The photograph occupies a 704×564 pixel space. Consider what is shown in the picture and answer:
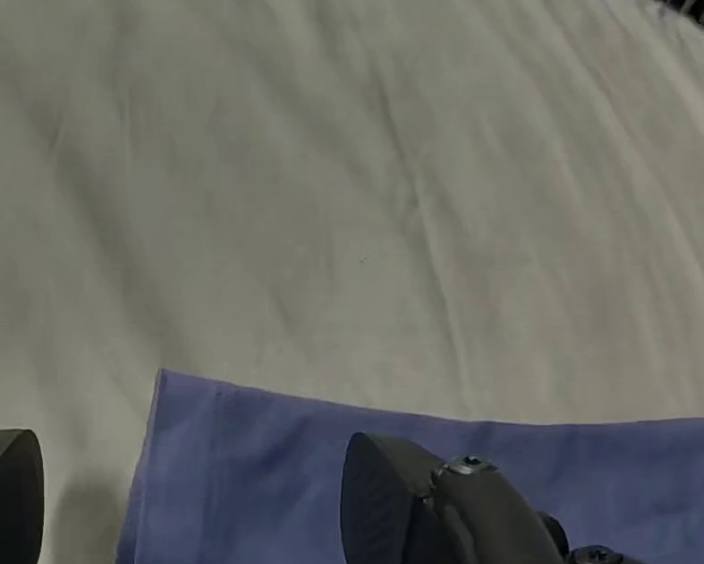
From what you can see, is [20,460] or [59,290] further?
[59,290]

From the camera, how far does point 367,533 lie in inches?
4.04

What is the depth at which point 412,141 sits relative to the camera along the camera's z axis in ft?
0.770

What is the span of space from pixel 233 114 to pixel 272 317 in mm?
94

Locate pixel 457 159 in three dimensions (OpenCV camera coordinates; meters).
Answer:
(0.052, -0.056, 0.240)

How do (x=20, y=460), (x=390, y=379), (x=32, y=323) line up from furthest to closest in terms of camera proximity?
(x=390, y=379) → (x=32, y=323) → (x=20, y=460)

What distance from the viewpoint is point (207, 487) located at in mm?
126

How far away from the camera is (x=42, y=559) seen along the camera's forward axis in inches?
3.88

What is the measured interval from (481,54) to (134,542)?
33.0 centimetres

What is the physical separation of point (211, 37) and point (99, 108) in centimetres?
7.9

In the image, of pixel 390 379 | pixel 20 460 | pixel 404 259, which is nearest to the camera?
pixel 20 460

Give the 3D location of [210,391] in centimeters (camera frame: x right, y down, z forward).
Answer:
(-3.8, 3.1, 13.6)

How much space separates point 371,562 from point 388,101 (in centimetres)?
20.8

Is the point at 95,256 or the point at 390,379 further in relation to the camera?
the point at 390,379

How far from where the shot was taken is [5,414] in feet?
0.364

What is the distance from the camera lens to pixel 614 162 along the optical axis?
1.017ft

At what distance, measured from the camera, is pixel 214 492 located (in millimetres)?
128

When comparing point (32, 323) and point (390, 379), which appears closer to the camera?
point (32, 323)

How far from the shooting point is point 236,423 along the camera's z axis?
0.137 m

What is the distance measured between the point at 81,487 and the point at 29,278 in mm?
65

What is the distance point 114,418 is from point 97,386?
0.034ft

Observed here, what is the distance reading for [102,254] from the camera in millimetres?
146

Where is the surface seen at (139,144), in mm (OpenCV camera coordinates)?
(-78, -51, 173)
